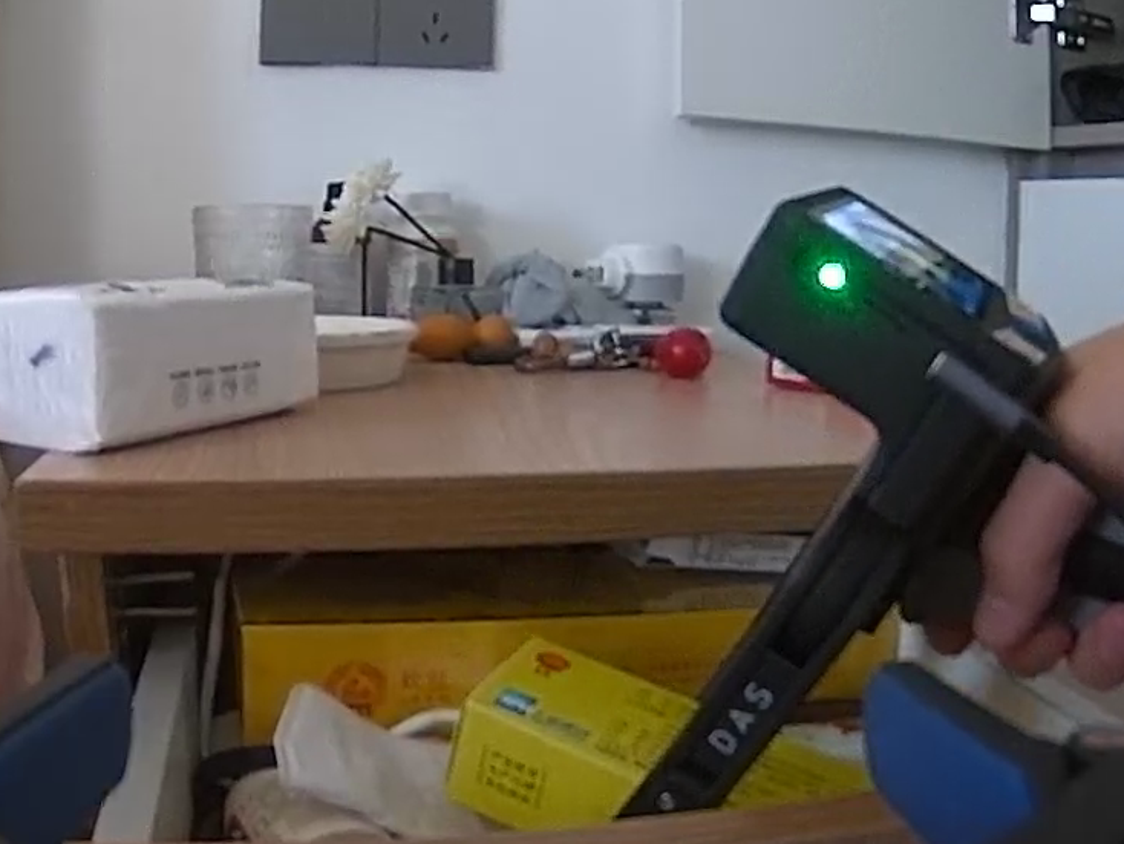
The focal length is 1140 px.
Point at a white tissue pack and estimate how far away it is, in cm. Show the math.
Pixel: (156, 357)
Endpoints: (130, 282), (140, 439)
Size in the image = √((140 − 130)² + (439 − 282)²) = 157 px
Real size ≈ 5.9 cm
Distance = focal length × real size / size in the image = 1140 × 5.9 / 157 = 42.8 cm
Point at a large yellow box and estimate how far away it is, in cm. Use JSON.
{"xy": [558, 737], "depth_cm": 33.8}
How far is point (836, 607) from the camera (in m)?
0.243
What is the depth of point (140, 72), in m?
0.758
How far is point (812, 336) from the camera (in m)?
0.248
